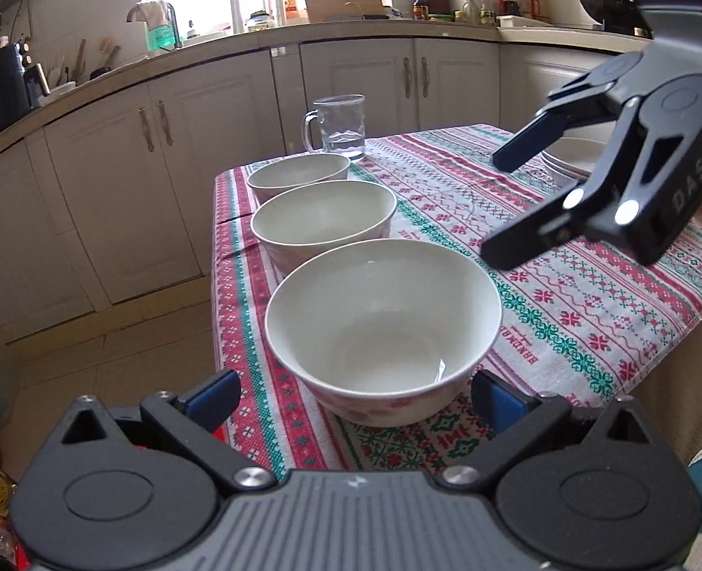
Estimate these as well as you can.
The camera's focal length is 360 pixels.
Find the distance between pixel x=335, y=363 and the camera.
~18.4 centimetres
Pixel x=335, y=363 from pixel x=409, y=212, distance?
~21.7 centimetres
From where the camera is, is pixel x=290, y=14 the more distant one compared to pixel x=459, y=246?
Yes
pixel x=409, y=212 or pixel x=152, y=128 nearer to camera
Pixel x=409, y=212
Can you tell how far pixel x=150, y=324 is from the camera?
~112.0 centimetres
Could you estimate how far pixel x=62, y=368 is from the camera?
~95.6 centimetres
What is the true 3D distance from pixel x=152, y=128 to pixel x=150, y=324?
~66.8 centimetres
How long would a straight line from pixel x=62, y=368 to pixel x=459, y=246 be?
~136.9 centimetres
